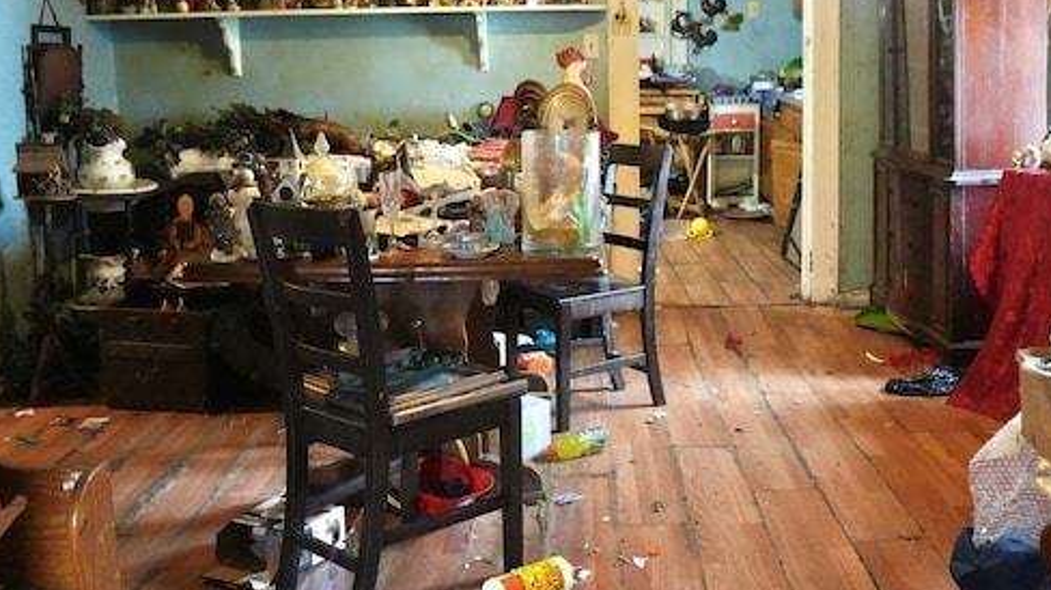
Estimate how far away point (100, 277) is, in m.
4.395
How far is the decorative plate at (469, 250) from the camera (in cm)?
294.3
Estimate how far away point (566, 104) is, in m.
3.934
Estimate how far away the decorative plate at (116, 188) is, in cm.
438.5
